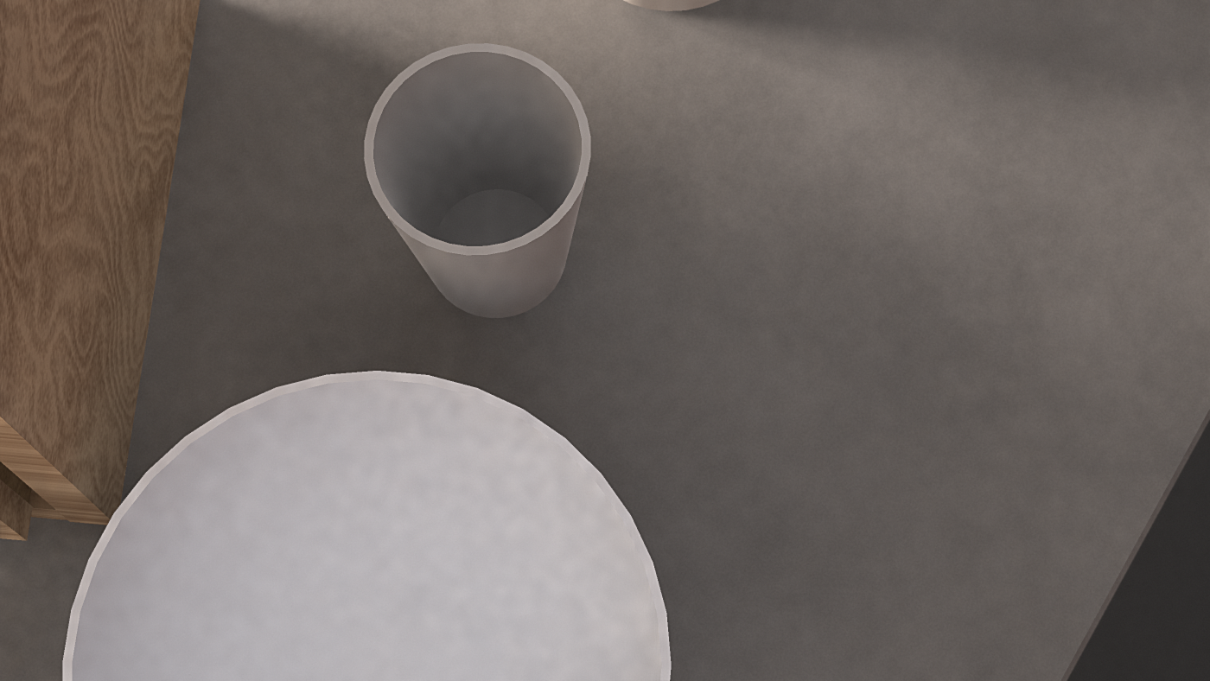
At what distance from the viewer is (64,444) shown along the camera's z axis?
28.27 inches

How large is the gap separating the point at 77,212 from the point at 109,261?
0.149 ft

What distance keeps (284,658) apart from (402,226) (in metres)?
0.164

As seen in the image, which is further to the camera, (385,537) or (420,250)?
(385,537)

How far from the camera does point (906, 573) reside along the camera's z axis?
785 millimetres

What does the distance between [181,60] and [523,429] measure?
0.208 m

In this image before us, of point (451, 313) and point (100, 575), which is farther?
point (451, 313)

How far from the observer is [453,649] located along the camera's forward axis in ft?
2.544

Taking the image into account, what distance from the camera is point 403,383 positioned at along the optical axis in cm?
73.3

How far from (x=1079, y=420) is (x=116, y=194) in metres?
0.344

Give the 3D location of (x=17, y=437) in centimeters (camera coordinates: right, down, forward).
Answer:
(-17.5, 2.9, 67.3)

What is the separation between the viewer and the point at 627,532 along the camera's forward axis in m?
0.719

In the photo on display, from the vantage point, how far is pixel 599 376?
0.807 metres

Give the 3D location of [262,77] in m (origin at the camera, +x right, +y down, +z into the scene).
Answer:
(-0.128, -0.098, 0.842)

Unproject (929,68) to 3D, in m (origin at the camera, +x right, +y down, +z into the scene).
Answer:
(0.121, -0.101, 0.839)

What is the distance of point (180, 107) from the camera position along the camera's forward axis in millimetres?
835

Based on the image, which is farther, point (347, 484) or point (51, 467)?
point (347, 484)

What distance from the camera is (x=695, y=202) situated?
82.5 cm

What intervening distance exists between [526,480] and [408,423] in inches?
1.74

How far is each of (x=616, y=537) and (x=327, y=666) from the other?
11.7 cm

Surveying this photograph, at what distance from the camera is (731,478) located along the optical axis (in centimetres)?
79.5
